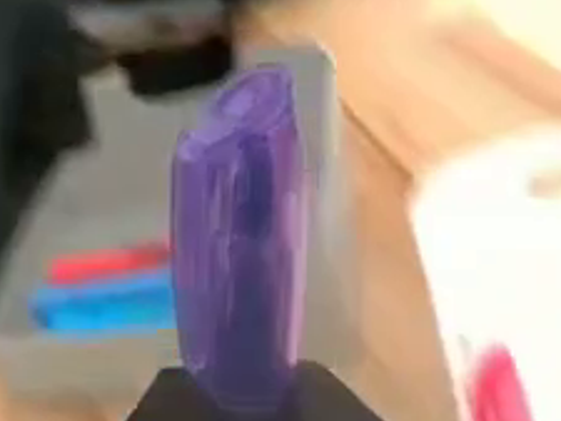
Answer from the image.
[request] what is distance of the surface at <487, 267> to the camera
[reply] 0.330 m.
[request] At what distance from the camera does the surface at <507, 100> appear?
[reply] 0.433 m.
[request] Camera distance of the surface at <225, 407>?
[reply] 0.093 m.
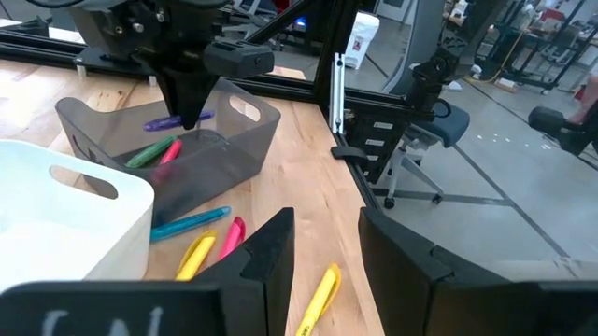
[request] what is distance of the surface at <89, 212> to the camera
[reply] 0.248 m.
[request] At what distance from the camera does the surface at <87, 117> appear?
[reply] 0.304 m.
[request] Camera distance of the surface at <405, 280>?
[reply] 0.071 m.
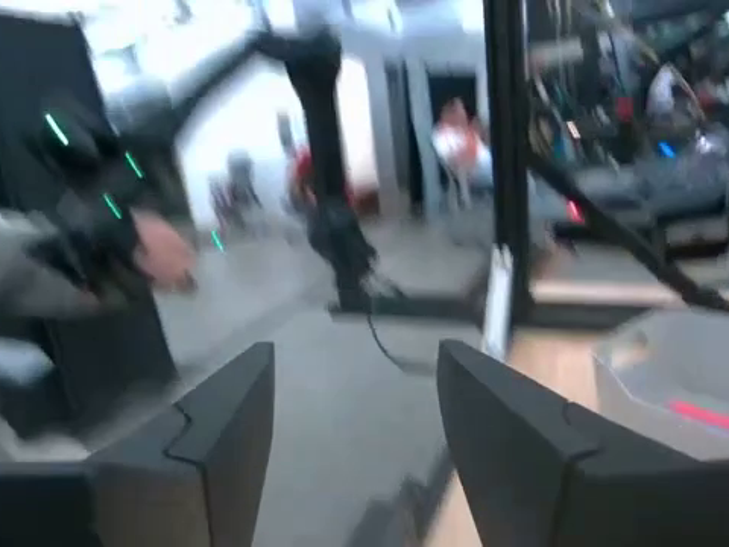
[request] what is distance of the surface at <258, 216> to the camera
[reply] 5.493 m.
[request] At what distance from the camera does the surface at <597, 447> appear?
[reply] 0.065 m.
[request] Camera distance of the surface at <343, 225>?
[reply] 0.721 m.
